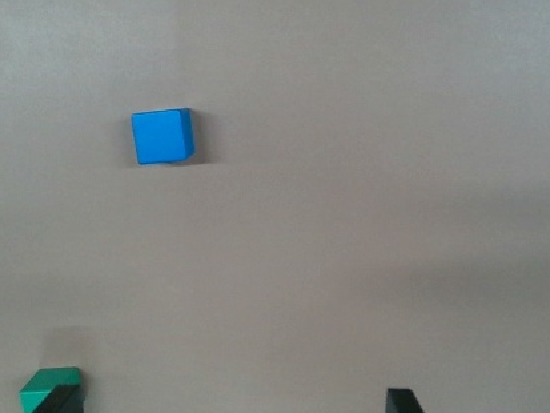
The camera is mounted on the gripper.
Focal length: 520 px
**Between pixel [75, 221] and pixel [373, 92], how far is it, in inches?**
around 13.9 inches

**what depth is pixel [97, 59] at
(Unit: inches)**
around 20.9 inches

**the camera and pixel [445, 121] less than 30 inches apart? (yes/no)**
yes

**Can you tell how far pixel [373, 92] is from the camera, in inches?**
around 21.0 inches

